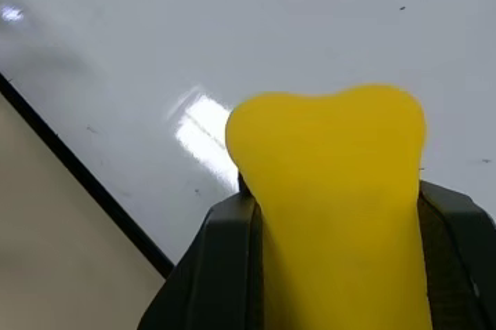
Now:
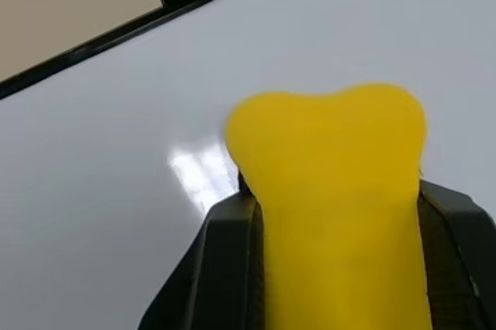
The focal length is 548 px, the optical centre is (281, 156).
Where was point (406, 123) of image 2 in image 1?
moved
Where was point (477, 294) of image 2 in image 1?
on the gripper
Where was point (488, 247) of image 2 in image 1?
on the gripper
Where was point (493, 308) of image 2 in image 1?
on the gripper
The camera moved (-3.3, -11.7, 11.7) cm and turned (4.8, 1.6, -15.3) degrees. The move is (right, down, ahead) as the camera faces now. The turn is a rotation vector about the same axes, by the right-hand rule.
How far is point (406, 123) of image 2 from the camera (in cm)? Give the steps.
In image 1: it moved, so can't triangulate
Estimated depth ~ 10.2 cm
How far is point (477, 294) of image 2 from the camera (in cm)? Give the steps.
In image 1: it moves with the camera, so can't triangulate
Estimated depth ~ 6.7 cm
